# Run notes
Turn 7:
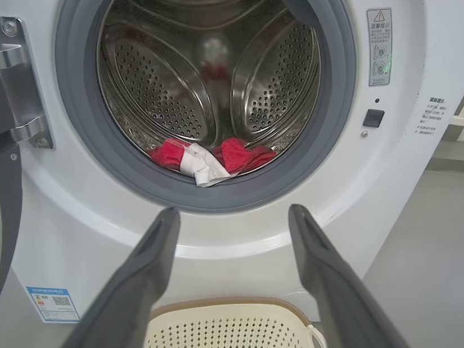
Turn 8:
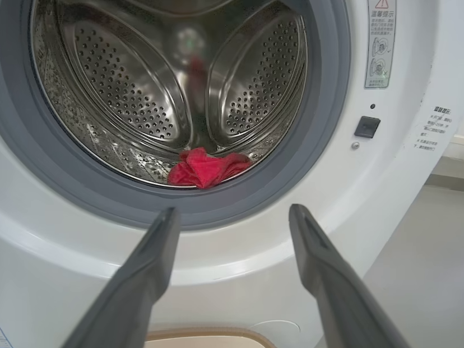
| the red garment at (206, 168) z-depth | 36 cm. |
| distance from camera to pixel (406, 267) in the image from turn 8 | 76 cm. |
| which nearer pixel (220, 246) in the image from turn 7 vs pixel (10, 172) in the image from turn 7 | Pixel (10, 172) in the image from turn 7. |
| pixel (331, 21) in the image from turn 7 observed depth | 26 cm. |
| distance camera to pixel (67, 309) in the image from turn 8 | 37 cm. |
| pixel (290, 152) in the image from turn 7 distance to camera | 38 cm. |
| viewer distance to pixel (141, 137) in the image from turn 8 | 63 cm. |
